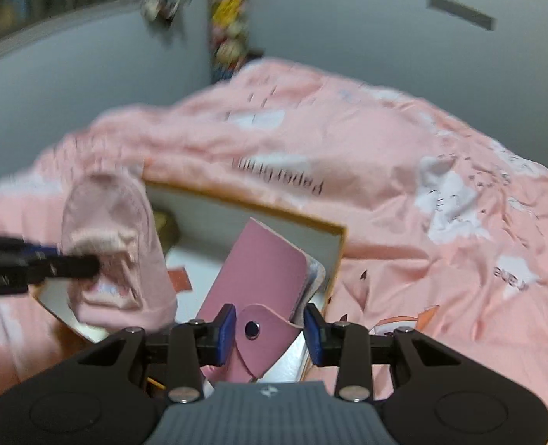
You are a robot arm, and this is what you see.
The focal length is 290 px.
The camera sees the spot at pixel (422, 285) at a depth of 35.7 cm.
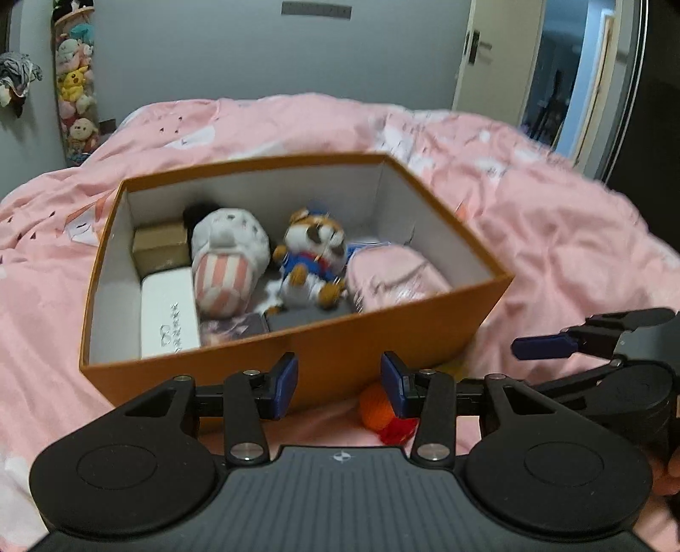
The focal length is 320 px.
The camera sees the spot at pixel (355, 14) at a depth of 141.9 cm.
